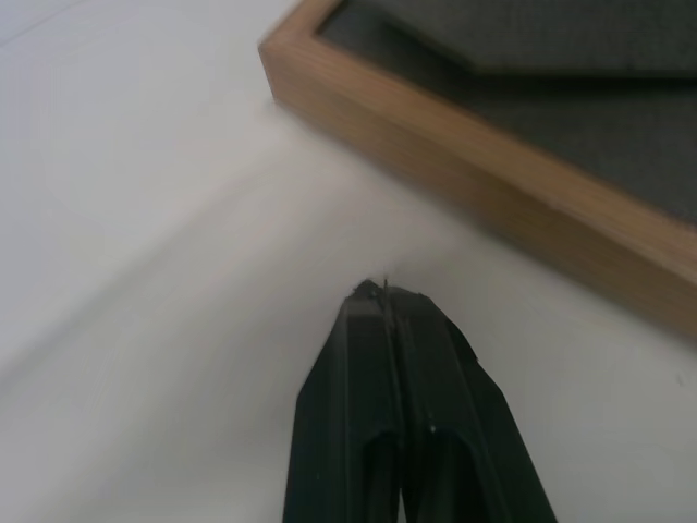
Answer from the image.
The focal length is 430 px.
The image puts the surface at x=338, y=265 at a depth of 0.104 meters.
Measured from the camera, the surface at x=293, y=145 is 0.115 meters away.
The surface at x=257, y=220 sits 0.109 meters from the camera.
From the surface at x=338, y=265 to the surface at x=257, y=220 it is 0.024 meters.
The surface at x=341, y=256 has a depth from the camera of 0.104 meters.
